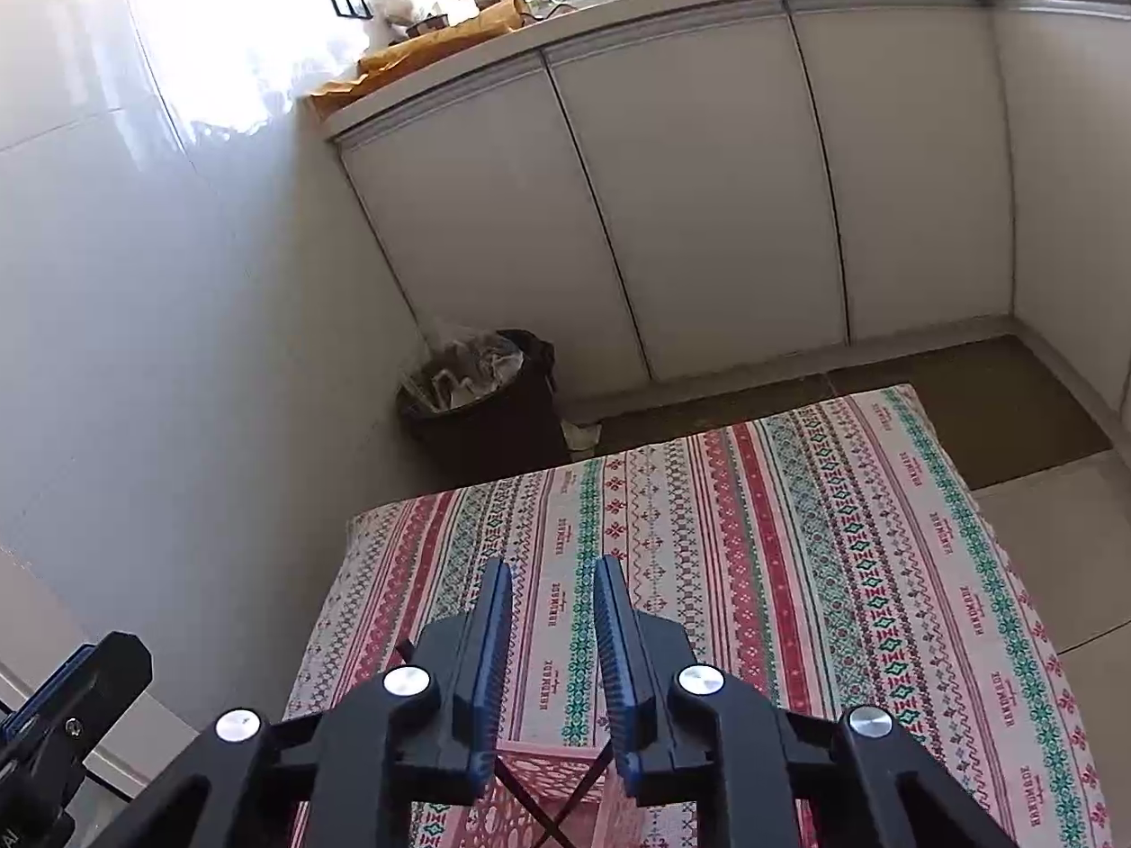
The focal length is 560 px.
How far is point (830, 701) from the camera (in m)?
0.288
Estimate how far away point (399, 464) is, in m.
0.896
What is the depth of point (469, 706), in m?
0.074
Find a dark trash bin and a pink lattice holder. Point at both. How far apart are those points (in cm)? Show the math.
Dark trash bin: pixel (507, 432), depth ≈ 85.0 cm
Pink lattice holder: pixel (488, 838), depth ≈ 23.3 cm
Gap in the image plane ≈ 22.2 cm
Depth gap = 85.0 - 23.3 = 61.7 cm
Straight-line distance = sqrt(gap in the image plane^2 + depth gap^2) = sqrt(22.2^2 + 61.7^2) = 65.6 cm
